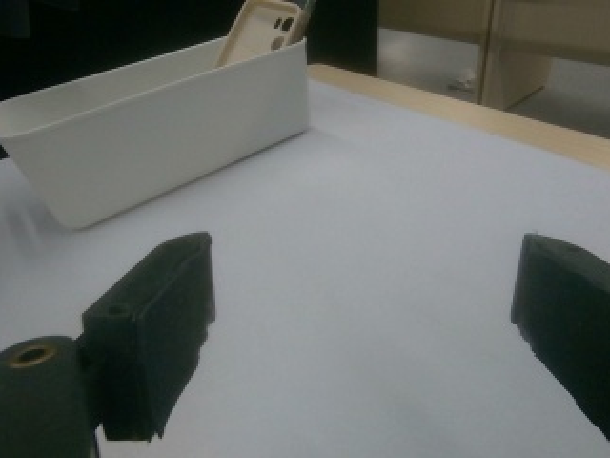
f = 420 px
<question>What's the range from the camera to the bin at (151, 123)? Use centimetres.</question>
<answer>That's 34.9 centimetres.</answer>
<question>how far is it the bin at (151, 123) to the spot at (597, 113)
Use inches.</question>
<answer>Best guess: 82.8 inches.</answer>
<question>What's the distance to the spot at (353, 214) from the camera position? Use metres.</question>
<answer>The depth is 0.332 metres.</answer>
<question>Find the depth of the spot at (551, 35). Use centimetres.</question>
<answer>It's roughly 145.9 centimetres from the lens.</answer>
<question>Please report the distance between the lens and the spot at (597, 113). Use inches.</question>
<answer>Roughly 71.0 inches from the viewpoint.</answer>
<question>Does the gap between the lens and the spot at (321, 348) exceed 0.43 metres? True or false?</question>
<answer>False.</answer>
